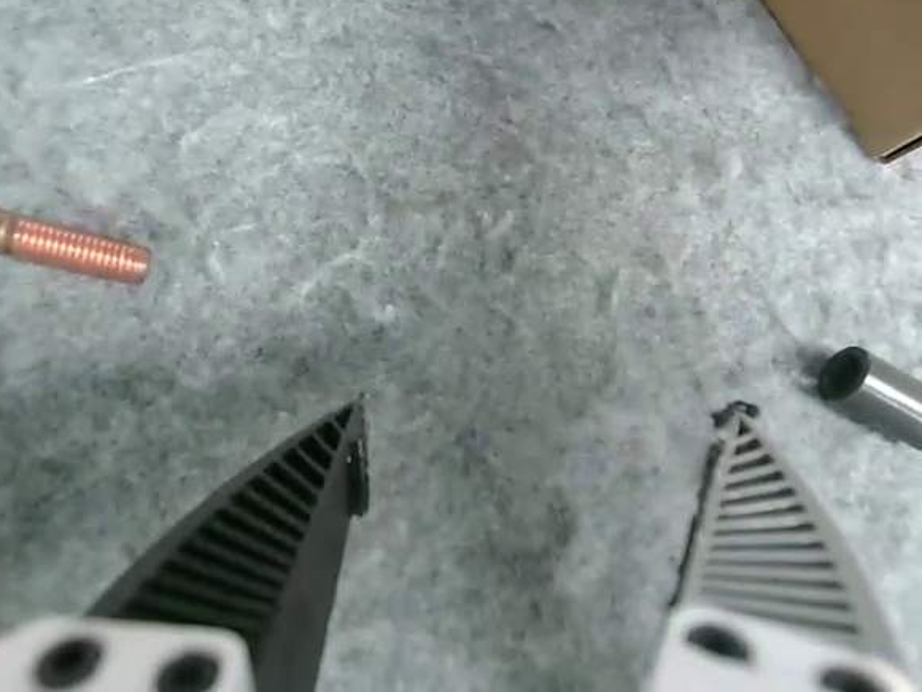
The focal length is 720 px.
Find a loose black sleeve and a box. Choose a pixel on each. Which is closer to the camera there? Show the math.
Loose black sleeve: at (876, 390), depth ≈ 20.4 cm
Box: at (843, 7), depth ≈ 23.4 cm
Depths: 20.4 < 23.4
Closer to the camera: loose black sleeve
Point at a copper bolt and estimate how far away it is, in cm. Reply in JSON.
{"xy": [30, 236], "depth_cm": 15.6}
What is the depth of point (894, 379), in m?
0.205
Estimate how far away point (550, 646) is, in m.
0.171
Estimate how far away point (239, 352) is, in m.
0.170
